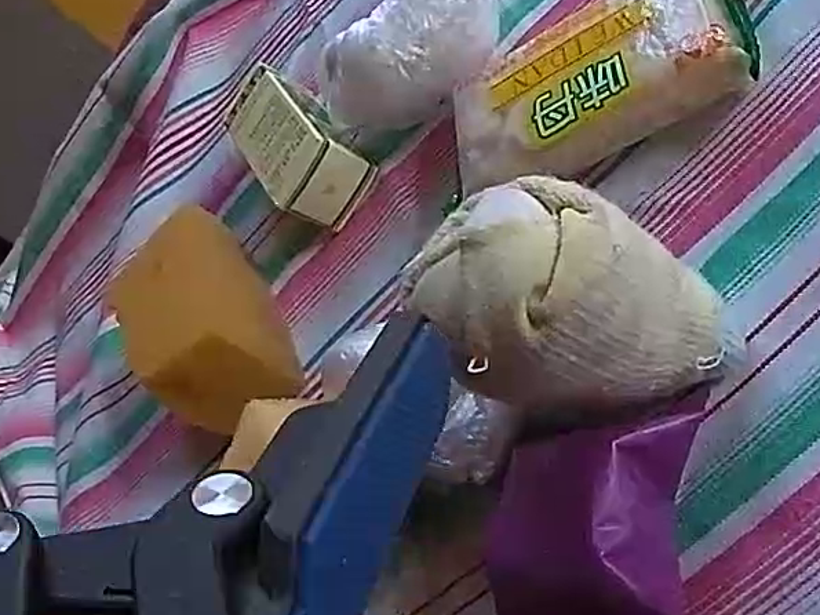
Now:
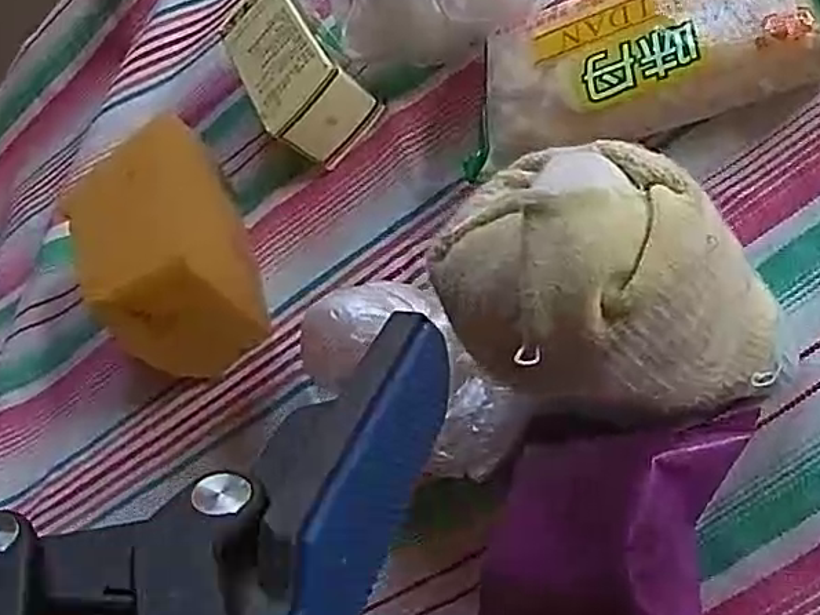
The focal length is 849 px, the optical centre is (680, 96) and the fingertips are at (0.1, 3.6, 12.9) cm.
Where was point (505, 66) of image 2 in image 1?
[469, 117]
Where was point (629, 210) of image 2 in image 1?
[541, 233]
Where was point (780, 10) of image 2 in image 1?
[695, 30]
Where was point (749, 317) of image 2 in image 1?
[682, 310]
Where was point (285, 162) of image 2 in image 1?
[299, 231]
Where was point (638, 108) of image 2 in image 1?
[583, 138]
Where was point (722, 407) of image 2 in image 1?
[682, 393]
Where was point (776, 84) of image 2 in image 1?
[700, 98]
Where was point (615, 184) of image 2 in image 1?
[529, 212]
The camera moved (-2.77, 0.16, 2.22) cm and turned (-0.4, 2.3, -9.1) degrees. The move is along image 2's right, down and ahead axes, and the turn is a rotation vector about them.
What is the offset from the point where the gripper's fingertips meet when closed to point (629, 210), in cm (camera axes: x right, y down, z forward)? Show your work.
In image 1: (541, 233)
Lens distortion: small
Without the rotation = (541, 233) rotated by (0.4, -2.3, 9.1) degrees = (486, 201)
Disparity in x = 486 - 629 = -143 px
Pixels from centre = 486 - 680 = -194 px
Depth = (focal length * move right - pixels from centre * move ahead) / disparity = (849 * (-2.77) - (-194) * 2.22) / (-143) = (-2351.73 - (-430.68)) / (-143) = -1921.05 / (-143) = 13.4 cm
Right of the camera = (x - centre x) * depth / focal length = (629 - 680) * 13.4 / 849 = -0.8 cm
Down from the camera = (y - centre y) * depth / focal length = (210 - 96) * 13.4 / 849 = 1.8 cm
From the fingertips = (right, down, depth) - fingertips = (-0.8, 1.8, 13.4) - (0.1, 3.6, 12.9) = (-0.9, -1.8, 0.5) cm
Between the fingers? maybe
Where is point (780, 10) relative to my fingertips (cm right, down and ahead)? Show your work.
In image 1: (695, 30)
Lens distortion: small
Without the rotation = (695, 30) rotated by (0.4, -2.3, 9.1) degrees = (672, 25)
Disparity in x = 672 - 780 = -108 px
Pixels from centre = 672 - 680 = -8 px
Depth = (focal length * move right - pixels from centre * move ahead) / disparity = (849 * (-2.77) - (-8) * 2.22) / (-108) = (-2351.73 - (-17.76)) / (-108) = -2333.97 / (-108) = 21.6 cm
Right of the camera = (x - centre x) * depth / focal length = (780 - 680) * 21.6 / 849 = 2.5 cm
Down from the camera = (y - centre y) * depth / focal length = (10 - 96) * 21.6 / 849 = -2.2 cm
From the fingertips = (right, down, depth) - fingertips = (2.5, -2.2, 21.6) - (0.1, 3.6, 12.9) = (2.4, -5.8, 8.7) cm
Between the fingers? no
